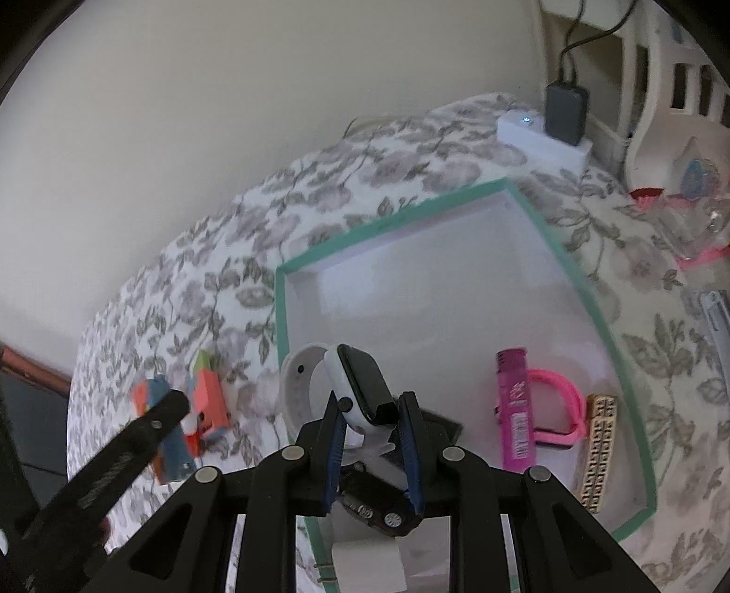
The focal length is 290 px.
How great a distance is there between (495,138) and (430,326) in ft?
0.866

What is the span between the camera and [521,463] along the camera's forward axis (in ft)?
0.389

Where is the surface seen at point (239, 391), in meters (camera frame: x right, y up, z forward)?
(-0.123, -0.090, 0.249)

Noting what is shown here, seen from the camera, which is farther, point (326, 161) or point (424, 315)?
point (326, 161)

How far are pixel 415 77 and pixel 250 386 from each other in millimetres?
482

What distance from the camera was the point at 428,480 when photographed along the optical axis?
0.065 m

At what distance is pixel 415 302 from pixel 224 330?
212 mm

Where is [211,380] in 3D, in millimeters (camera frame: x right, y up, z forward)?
(-154, -81, 251)

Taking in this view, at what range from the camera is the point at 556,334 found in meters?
0.173

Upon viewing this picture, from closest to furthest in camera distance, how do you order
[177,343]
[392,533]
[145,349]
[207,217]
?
[392,533] < [177,343] < [145,349] < [207,217]

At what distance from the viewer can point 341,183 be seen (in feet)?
1.111

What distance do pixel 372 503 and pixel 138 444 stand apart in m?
0.133

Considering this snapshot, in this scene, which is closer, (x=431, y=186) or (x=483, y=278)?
(x=483, y=278)

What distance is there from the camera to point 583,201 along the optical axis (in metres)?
0.216

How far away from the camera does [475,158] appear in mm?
286

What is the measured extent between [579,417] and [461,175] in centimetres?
25.5

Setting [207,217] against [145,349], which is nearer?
[145,349]

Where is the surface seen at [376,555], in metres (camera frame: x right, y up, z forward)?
(0.006, -0.153, 0.120)

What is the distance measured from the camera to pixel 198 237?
0.424 meters

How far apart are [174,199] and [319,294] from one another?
1.316 ft

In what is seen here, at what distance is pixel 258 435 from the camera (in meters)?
0.221

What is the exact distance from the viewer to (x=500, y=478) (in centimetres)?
6.5

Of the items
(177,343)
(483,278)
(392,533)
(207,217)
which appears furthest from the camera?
(207,217)
